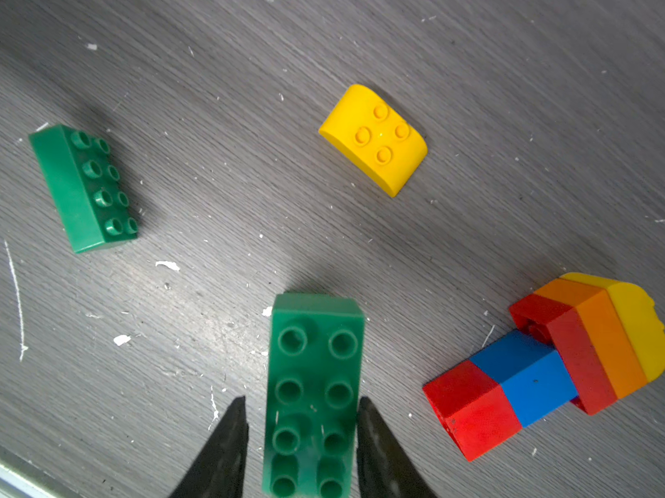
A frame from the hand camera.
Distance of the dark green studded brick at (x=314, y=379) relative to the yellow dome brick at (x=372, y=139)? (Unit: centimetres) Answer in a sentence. The yellow dome brick at (x=372, y=139) and the dark green studded brick at (x=314, y=379) are 13 cm apart.
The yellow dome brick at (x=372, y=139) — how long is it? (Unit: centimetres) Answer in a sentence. The span of the yellow dome brick at (x=372, y=139) along its longest direction is 6 cm.
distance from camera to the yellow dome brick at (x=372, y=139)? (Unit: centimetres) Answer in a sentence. The distance between the camera and the yellow dome brick at (x=372, y=139) comes out to 16 cm.
